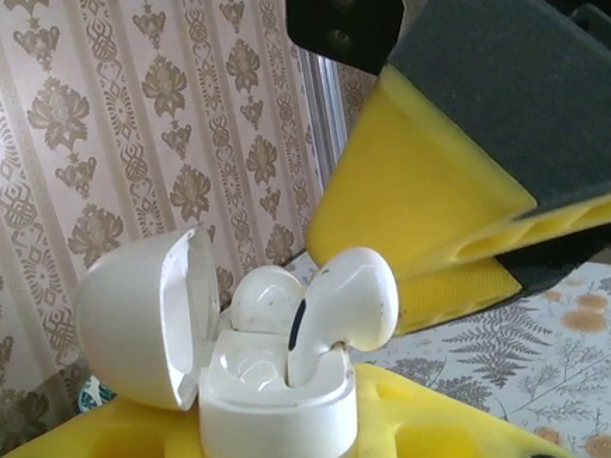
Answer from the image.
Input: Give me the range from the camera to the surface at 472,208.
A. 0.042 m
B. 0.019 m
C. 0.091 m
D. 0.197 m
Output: C
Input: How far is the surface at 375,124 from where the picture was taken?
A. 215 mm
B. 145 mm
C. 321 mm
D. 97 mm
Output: D
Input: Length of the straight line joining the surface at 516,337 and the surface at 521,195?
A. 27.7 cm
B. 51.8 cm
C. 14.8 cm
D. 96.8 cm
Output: B
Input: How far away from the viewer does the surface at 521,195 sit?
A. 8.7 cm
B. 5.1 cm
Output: A
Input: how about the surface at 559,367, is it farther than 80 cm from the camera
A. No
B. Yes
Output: A
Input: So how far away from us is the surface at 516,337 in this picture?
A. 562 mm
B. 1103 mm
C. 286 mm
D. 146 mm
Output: A
